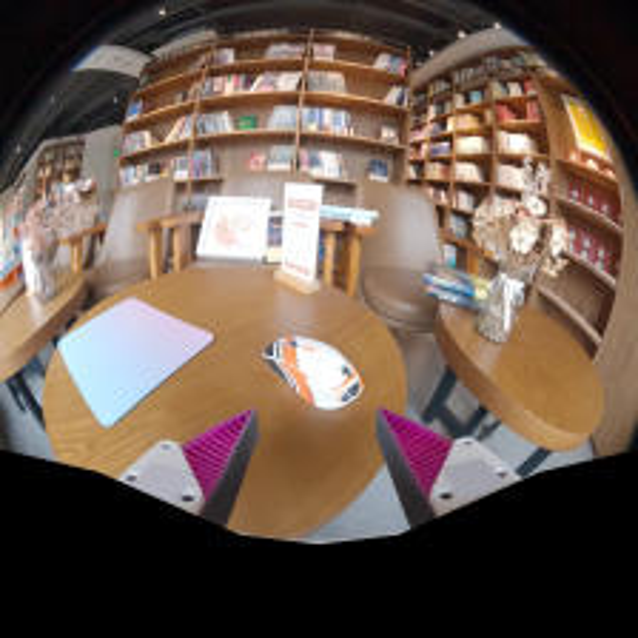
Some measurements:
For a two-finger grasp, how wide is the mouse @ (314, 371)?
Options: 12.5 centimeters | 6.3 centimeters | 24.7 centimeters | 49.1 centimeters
6.3 centimeters
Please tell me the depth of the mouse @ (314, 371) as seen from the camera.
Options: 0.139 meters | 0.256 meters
0.256 meters
